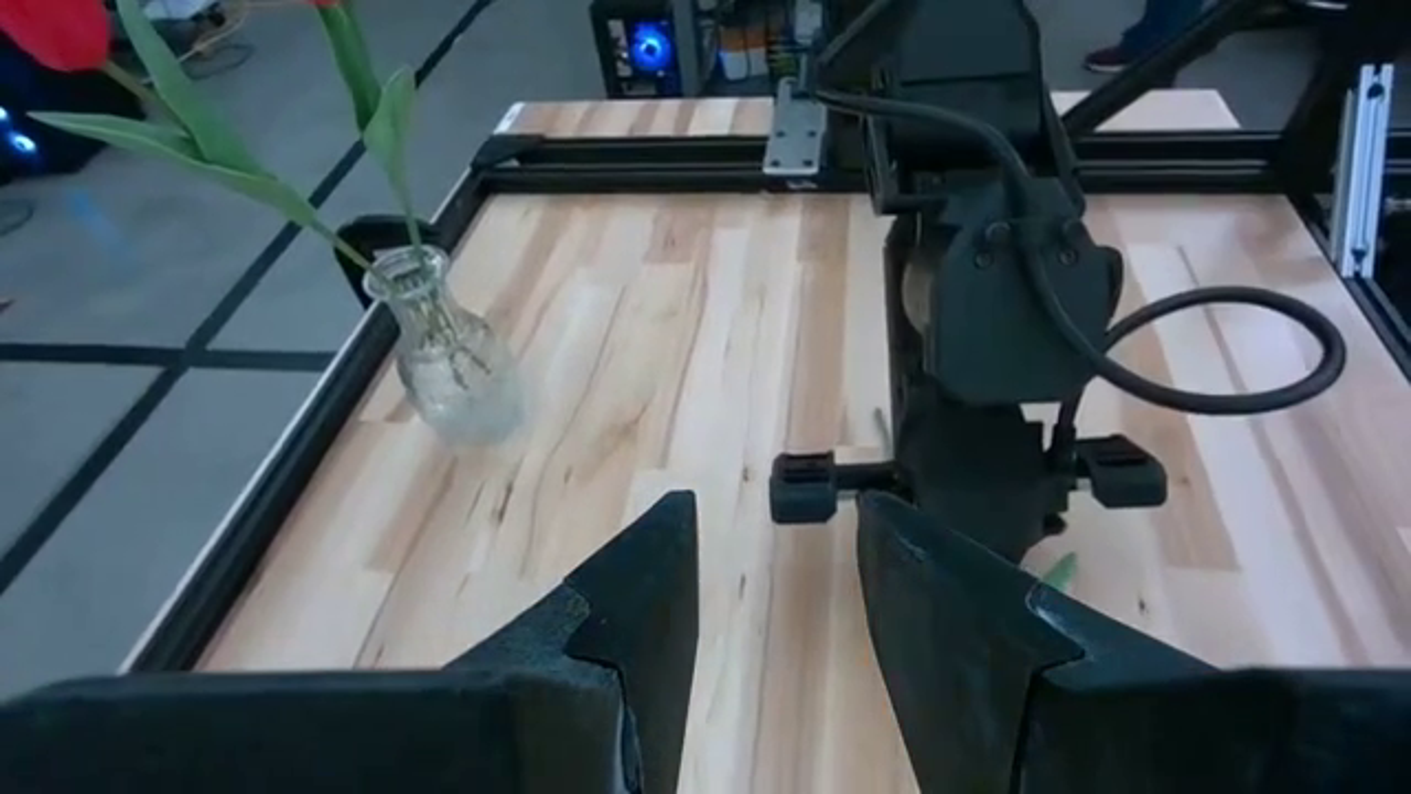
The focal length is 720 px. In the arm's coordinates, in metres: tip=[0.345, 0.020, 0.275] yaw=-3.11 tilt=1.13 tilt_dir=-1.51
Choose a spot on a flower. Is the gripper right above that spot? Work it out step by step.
Flower: at (71, 51)
Going straight down, the gripper lands: below the picture
Gap right in the picture ≈ -0.236 m
Gap up in the picture ≈ 0.201 m
Picture right, in the arm's axes = (cos(yaw), sin(yaw)) = (cos(-3.11), sin(-3.11)) = (-1.000, -0.032)
Picture up, in the arm's axes = (-sin(yaw), cos(yaw)) = (0.032, -1.000)
Move = gap right · picture right + gap up · picture up = -0.236 · (-1.000, -0.032) + 0.201 · (0.032, -1.000) = (0.242, -0.193) m
Goal = tip + move = (0.345, 0.020) + (0.242, -0.193) = (0.587, -0.173) m
Distance to move = √(0.242² + (-0.193)²) = 0.310 m
Lined up (within 0.02 m)? 0.310 ≥ 0.02, so no
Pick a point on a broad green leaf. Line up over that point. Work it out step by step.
Broad green leaf: at (223, 151)
Going straight down, the gripper lands: below the picture
Gap right in the picture ≈ -0.224 m
Gap up in the picture ≈ 0.227 m
Picture right, in the arm's axes = (cos(yaw), sin(yaw)) = (cos(-3.11), sin(-3.11)) = (-1.000, -0.032)
Picture up, in the arm's axes = (-sin(yaw), cos(yaw)) = (0.032, -1.000)
Move = gap right · picture right + gap up · picture up = -0.224 · (-1.000, -0.032) + 0.227 · (0.032, -1.000) = (0.231, -0.220) m
Goal = tip + move = (0.345, 0.020) + (0.231, -0.220) = (0.576, -0.200) m
Distance to move = √(0.231² + (-0.220)²) = 0.319 m
Lined up before the move (within 0.02 m)? 0.319 ≥ 0.02, so no
